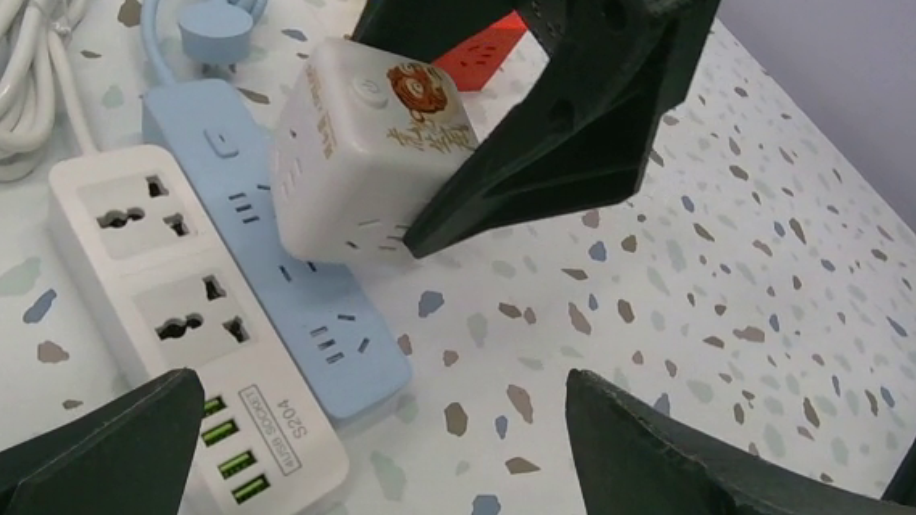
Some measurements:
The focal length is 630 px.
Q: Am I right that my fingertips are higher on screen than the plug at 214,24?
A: No.
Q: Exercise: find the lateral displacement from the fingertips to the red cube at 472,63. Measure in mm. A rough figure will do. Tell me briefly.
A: Laterally, the red cube at 472,63 lies away from the gripper tips by 46mm right.
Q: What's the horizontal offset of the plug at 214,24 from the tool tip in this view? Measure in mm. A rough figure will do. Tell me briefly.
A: The off-center distance of the plug at 214,24 from the gripper centerline is 89mm left.
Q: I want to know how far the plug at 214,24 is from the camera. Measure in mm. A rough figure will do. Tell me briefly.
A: In camera coordinates, the plug at 214,24 has a depth of 306mm.
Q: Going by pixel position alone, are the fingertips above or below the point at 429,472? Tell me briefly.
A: In the shot, the fingertips are above the point at 429,472.
